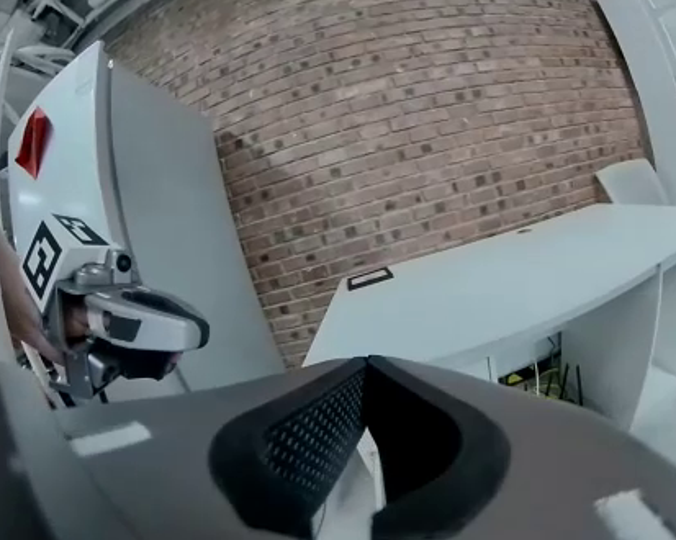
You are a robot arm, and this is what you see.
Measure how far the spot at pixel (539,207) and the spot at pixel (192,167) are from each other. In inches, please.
about 51.2 inches
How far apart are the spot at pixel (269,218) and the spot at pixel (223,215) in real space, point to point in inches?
about 7.0 inches
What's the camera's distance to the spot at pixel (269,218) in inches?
about 37.6 inches
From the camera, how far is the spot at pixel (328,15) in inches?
about 28.3 inches
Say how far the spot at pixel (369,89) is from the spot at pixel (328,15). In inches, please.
about 15.7 inches
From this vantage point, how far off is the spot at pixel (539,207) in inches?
about 31.6 inches
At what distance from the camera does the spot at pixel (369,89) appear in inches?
about 30.9 inches
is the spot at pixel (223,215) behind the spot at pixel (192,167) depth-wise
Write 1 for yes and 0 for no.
1
